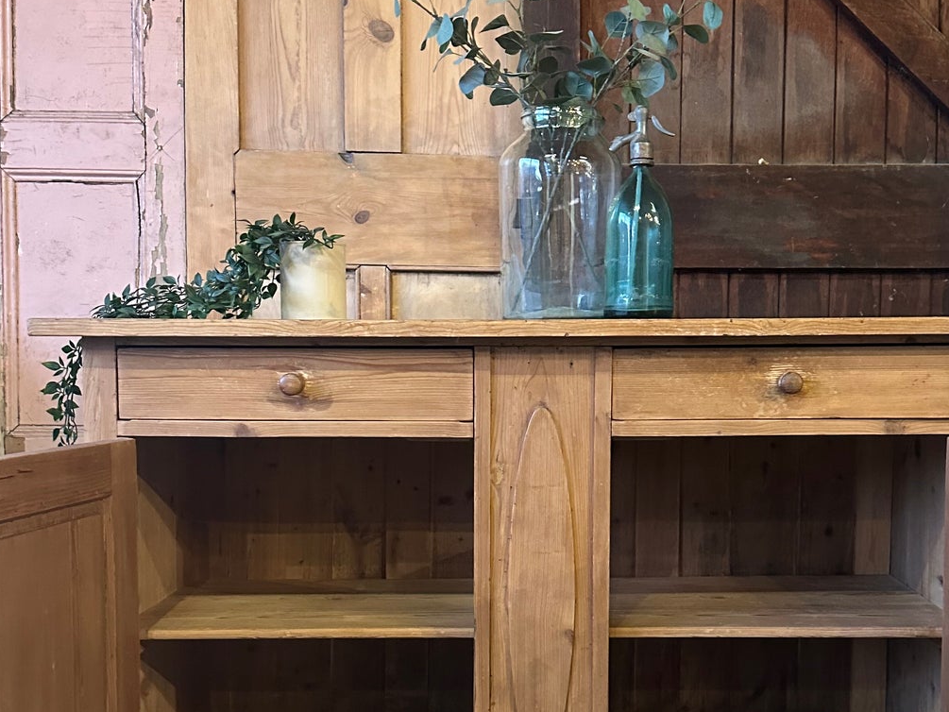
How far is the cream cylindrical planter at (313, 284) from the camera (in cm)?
180.1
